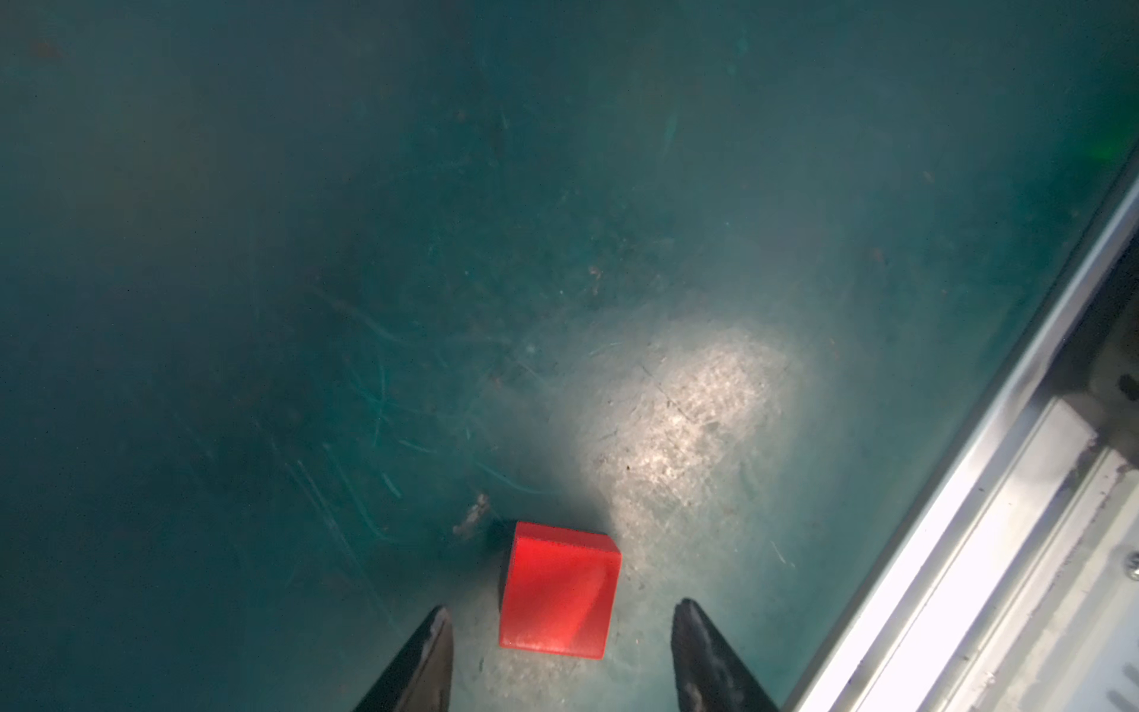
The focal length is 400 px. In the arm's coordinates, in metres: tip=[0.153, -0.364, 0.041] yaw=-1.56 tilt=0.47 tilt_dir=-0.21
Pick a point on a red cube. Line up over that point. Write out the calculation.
Red cube: pixel (563, 572)
Where the gripper would land: (552, 587)
Offset right in the image ≈ 0.003 m
Offset up in the image ≈ 0.004 m
Image right, in the arm's axes = (cos(yaw), sin(yaw)) = (cos(-1.56), sin(-1.56)) = (0.011, -1.000)
Image up, in the arm's axes = (-sin(yaw), cos(yaw)) = (1.000, 0.011)
Move = offset right × image right + offset up × image up = 0.003 × (0.011, -1.000) + 0.004 × (1.000, 0.011) = (0.004, -0.003) m
New position = tip + move = (0.153, -0.364) + (0.004, -0.003) = (0.157, -0.367) m
Length of the move = √(0.004² + (-0.003)²) = 0.005 m
Lined up before the move (within 0.02 m)? 0.005 < 0.02, so yes
